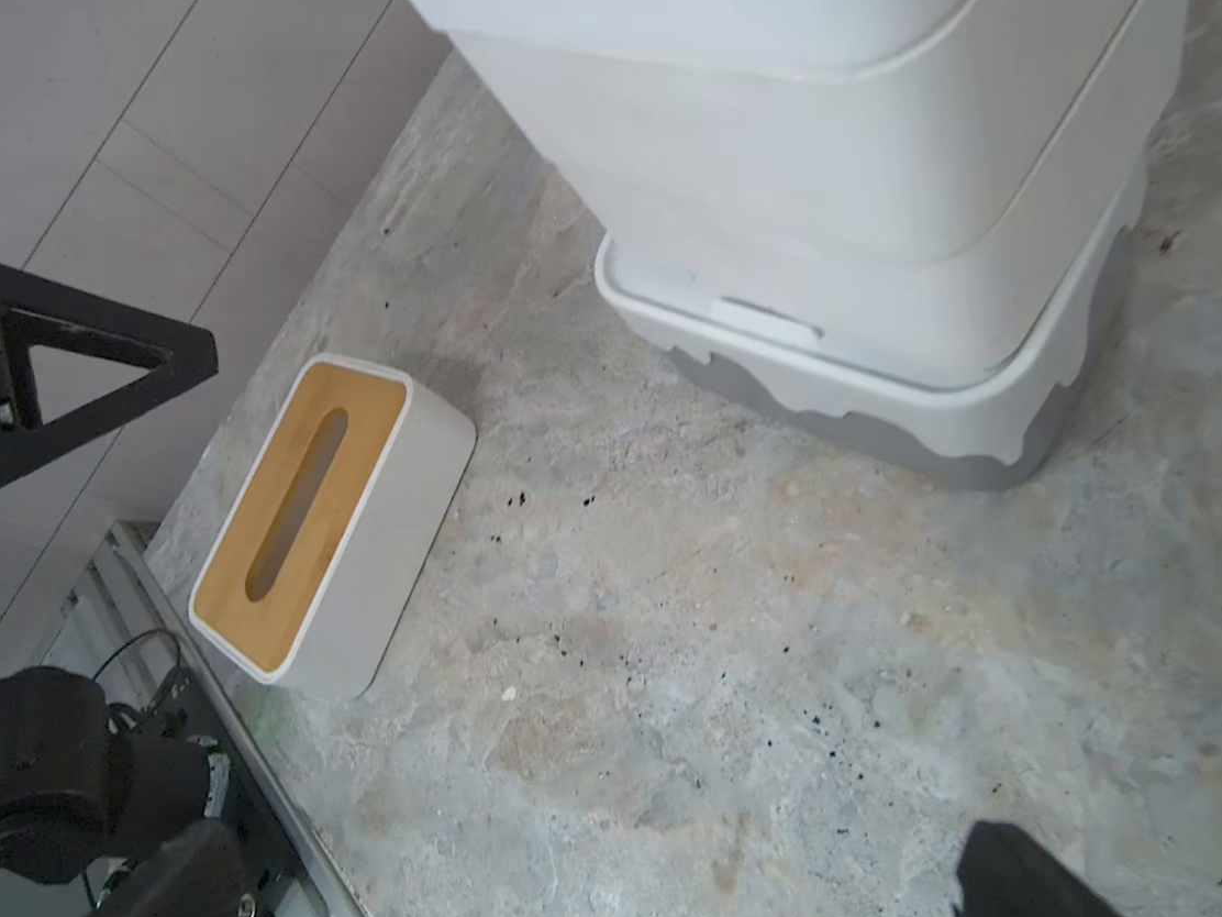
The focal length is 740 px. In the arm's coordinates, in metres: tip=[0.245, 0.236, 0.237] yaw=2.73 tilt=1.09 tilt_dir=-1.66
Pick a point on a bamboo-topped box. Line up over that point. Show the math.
Bamboo-topped box: pixel (331, 533)
Spot straight below the gripper: (937, 885)
Gap right in the image ≈ -0.283 m
Gap up in the image ≈ 0.163 m
Image right, in the arm's axes = (cos(yaw), sin(yaw)) = (cos(2.73), sin(2.73)) = (-0.916, 0.400)
Image up, in the arm's axes = (-sin(yaw), cos(yaw)) = (-0.400, -0.916)
Move = gap right · image right + gap up · image up = -0.283 · (-0.916, 0.400) + 0.163 · (-0.400, -0.916) = (0.194, -0.263) m
New position = tip + move = (0.245, 0.236) + (0.194, -0.263) = (0.439, -0.027) m
Distance to move = √(0.194² + (-0.263)²) = 0.327 m
Lined up to begin with (within 0.02 m)? 0.327 ≥ 0.02, so no
